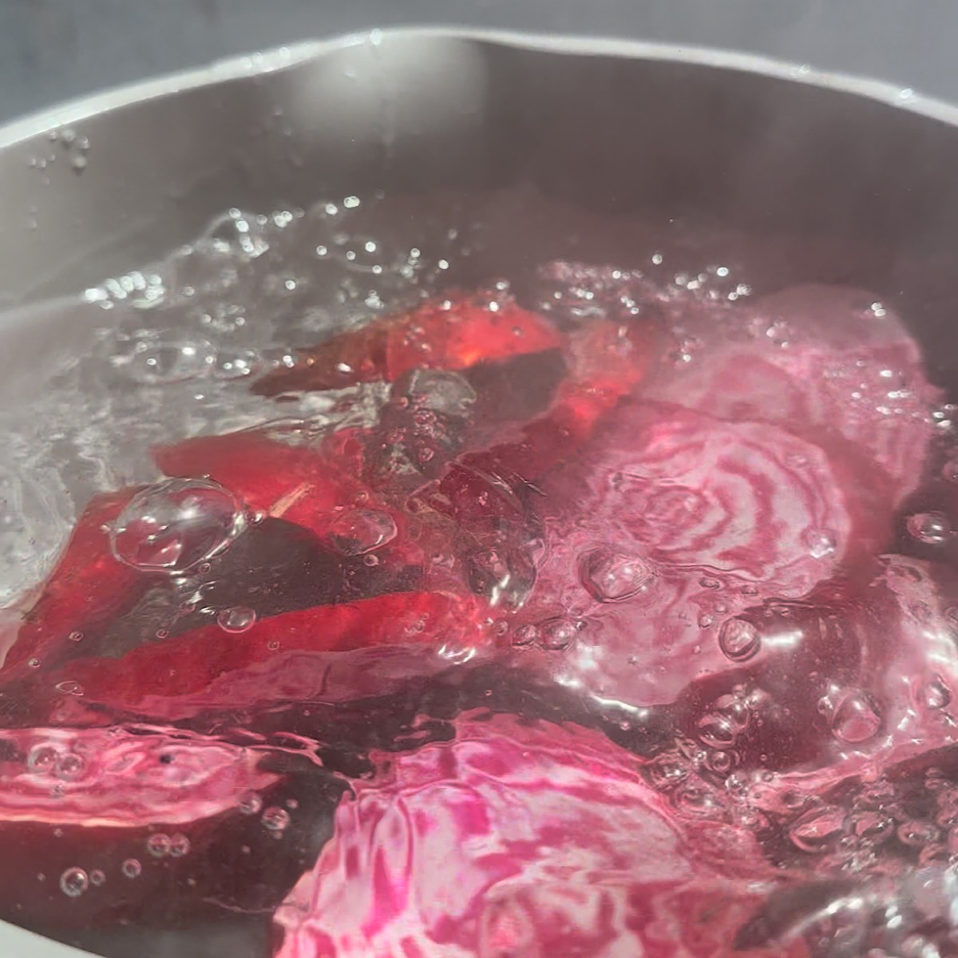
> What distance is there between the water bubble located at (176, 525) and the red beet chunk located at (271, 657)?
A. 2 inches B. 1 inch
B.
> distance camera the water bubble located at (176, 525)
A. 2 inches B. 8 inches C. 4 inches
B.
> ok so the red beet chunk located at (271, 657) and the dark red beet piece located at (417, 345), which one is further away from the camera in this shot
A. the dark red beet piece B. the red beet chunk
A.
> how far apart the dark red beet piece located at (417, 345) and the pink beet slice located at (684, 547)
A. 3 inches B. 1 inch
A.
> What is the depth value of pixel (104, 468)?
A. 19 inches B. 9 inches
B.
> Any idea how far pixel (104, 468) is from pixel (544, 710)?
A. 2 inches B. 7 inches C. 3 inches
C.
